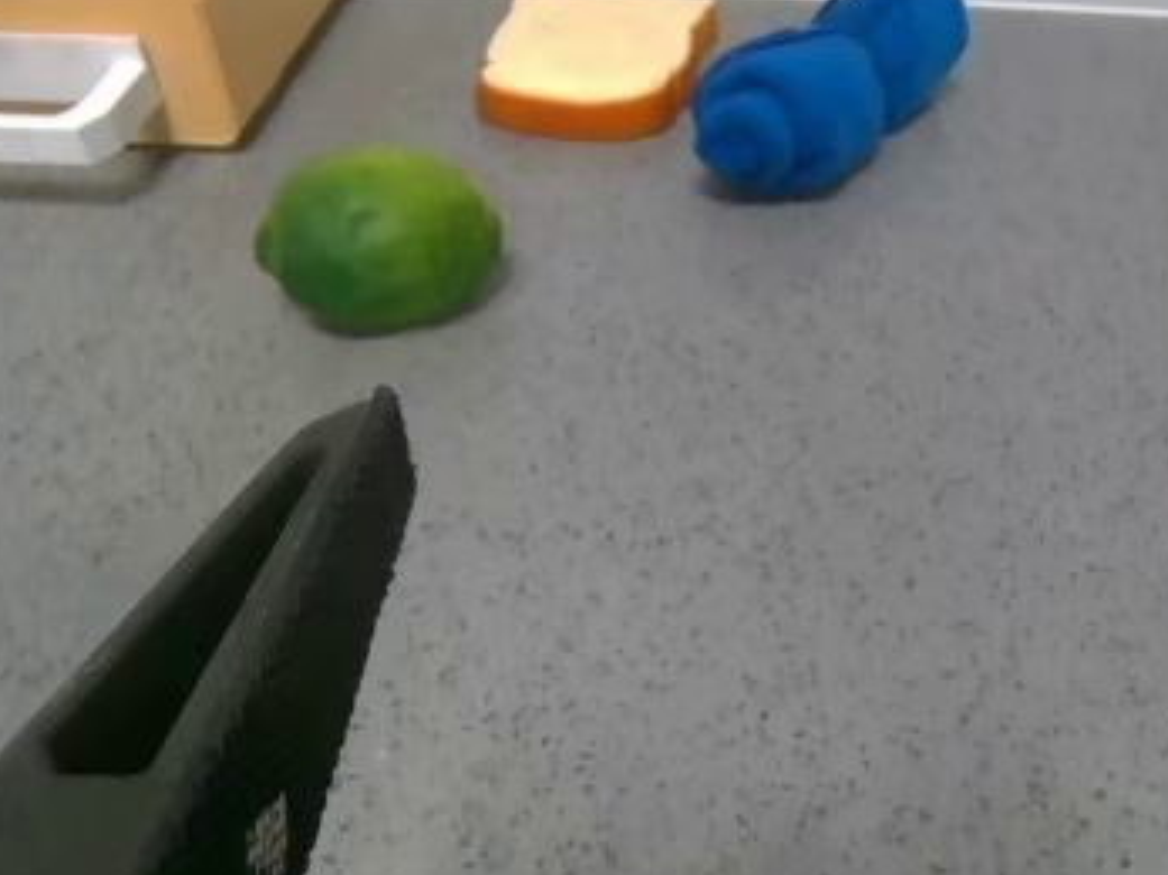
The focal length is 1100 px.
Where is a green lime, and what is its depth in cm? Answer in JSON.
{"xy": [375, 243], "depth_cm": 37.4}
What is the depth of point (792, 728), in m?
0.298
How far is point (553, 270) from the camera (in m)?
0.444
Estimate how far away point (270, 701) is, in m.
0.088
